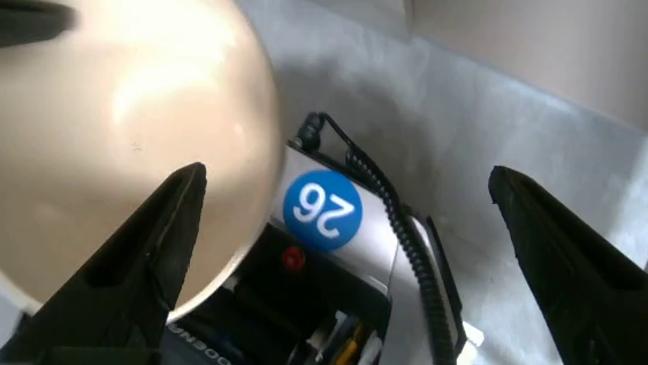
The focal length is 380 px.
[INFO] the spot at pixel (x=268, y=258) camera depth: 47 centimetres
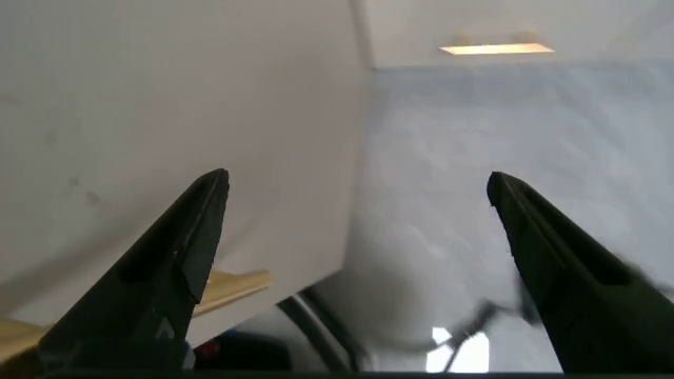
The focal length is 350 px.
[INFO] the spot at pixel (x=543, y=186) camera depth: 68 centimetres
